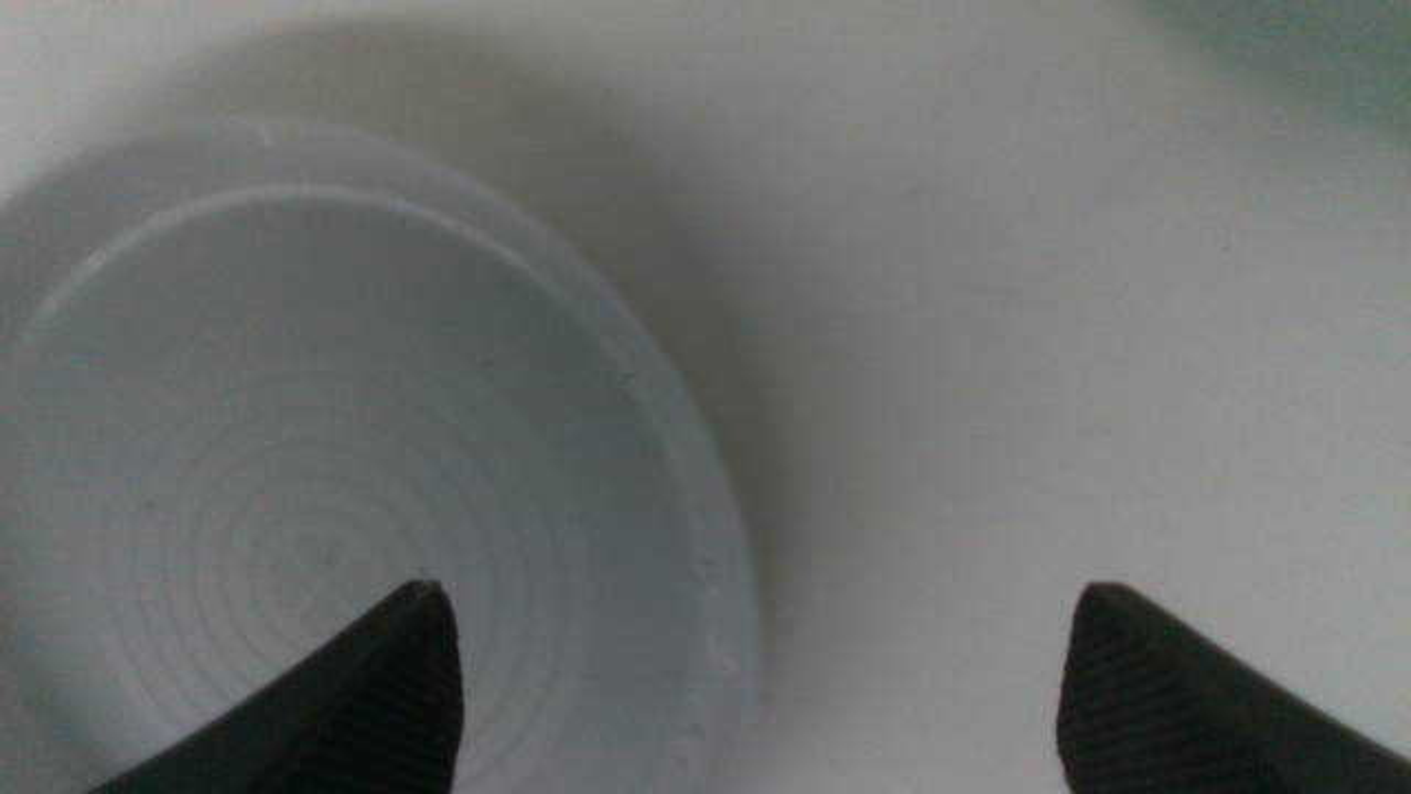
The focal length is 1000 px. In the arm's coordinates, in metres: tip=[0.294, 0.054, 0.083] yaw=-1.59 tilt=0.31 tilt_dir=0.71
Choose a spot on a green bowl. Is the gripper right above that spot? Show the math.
Green bowl: at (1323, 45)
Spot straight below the gripper: (827, 508)
Error right in the image ≈ 0.082 m
Error up in the image ≈ 0.085 m
Image right, in the arm's axes = (cos(yaw), sin(yaw)) = (cos(-1.59), sin(-1.59)) = (-0.019, -1.000)
Image up, in the arm's axes = (-sin(yaw), cos(yaw)) = (1.000, -0.019)
Move = error right × image right + error up × image up = 0.082 × (-0.019, -1.000) + 0.085 × (1.000, -0.019) = (0.083, -0.084) m
Target = tip + move = (0.294, 0.054) + (0.083, -0.084) = (0.377, -0.030) m
Length of the move = √(0.083² + (-0.084)²) = 0.118 m
Lined up (within 0.02 m)? 0.118 ≥ 0.02, so no
